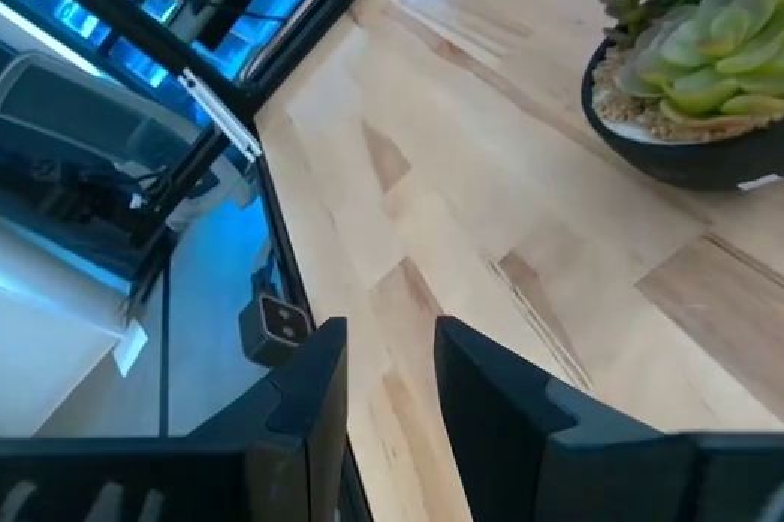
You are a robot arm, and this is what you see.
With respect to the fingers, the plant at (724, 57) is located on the right.
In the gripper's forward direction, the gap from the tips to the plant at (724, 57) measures 8.7 centimeters.
